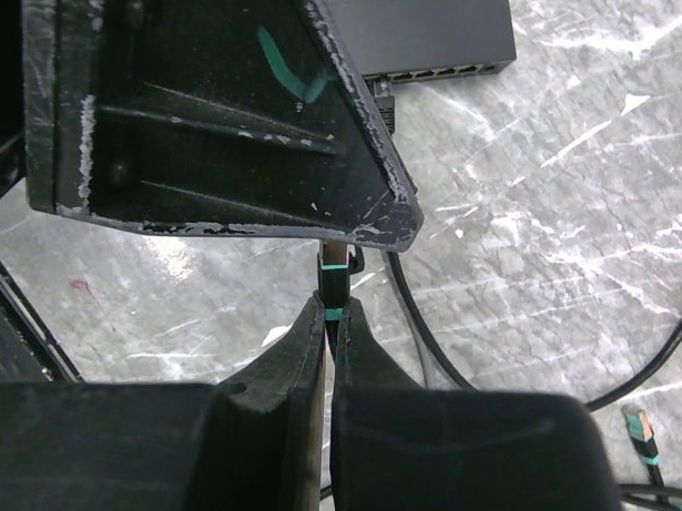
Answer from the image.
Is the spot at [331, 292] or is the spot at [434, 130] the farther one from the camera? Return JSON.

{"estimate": "spot at [434, 130]"}

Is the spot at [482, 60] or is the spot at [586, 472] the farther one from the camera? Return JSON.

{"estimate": "spot at [482, 60]"}

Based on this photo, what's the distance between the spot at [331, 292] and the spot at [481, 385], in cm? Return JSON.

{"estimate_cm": 21.2}

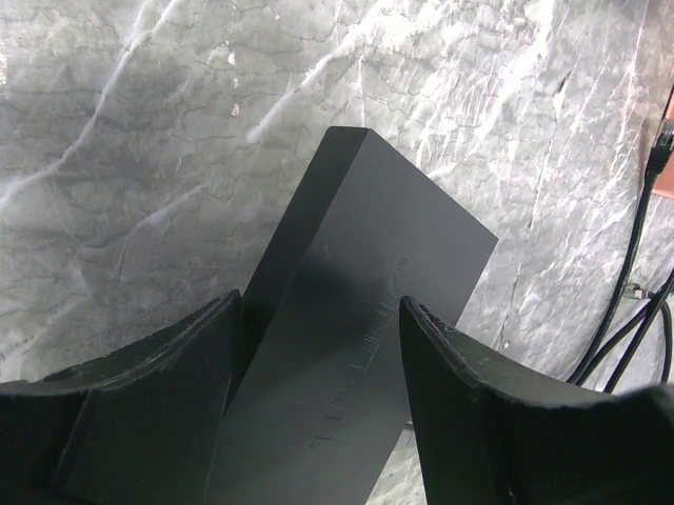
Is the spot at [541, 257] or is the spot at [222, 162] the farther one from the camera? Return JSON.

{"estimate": "spot at [541, 257]"}

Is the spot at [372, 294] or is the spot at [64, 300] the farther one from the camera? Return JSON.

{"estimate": "spot at [372, 294]"}

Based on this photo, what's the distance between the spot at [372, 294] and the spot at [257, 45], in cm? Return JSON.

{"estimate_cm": 9.7}

